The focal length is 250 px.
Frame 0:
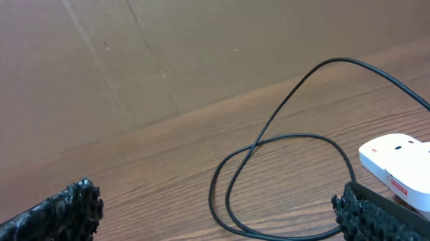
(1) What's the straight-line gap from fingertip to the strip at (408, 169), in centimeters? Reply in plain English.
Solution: Looks like 21.8 cm.
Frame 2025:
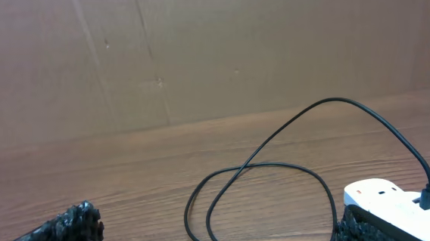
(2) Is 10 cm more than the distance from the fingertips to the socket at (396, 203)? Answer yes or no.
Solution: no
